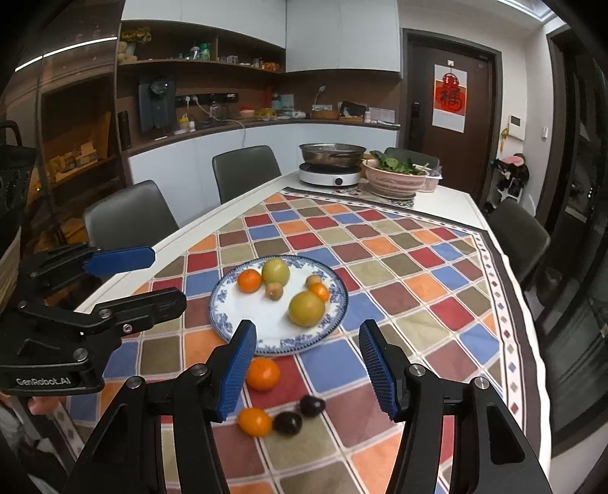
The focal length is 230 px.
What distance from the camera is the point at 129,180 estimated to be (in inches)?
30.94

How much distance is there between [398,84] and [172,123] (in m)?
1.85

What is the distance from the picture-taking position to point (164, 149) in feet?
2.85

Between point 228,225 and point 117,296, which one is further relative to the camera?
point 228,225

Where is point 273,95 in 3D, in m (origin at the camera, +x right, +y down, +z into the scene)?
(-0.351, -1.728, 1.978)

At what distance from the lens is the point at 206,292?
38.2cm

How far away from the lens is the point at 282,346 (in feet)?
0.93

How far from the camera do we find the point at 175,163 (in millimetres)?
956

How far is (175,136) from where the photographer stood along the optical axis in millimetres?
898

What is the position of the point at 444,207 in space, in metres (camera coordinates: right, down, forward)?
(0.504, -0.201, 0.740)

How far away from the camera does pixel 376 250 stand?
0.49m

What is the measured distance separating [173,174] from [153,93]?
0.63 meters

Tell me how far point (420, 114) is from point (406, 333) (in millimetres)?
2277

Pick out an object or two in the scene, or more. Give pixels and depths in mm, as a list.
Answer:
- blue-and-white plate (266, 331): 313 mm
- steel pan (331, 163): 789 mm

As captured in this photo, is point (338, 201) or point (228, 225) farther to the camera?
point (338, 201)

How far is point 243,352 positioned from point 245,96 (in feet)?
7.45

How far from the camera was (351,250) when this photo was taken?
1.604 feet

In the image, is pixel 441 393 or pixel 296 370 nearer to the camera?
pixel 441 393
